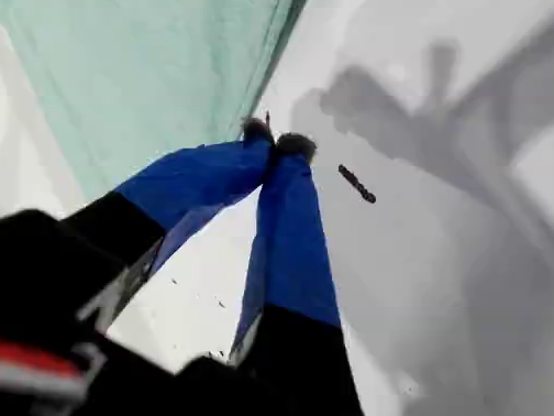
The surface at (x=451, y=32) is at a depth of 0.129m.
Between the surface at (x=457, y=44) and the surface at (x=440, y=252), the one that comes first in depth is the surface at (x=457, y=44).
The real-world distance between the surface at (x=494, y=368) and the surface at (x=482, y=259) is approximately 0.031m.
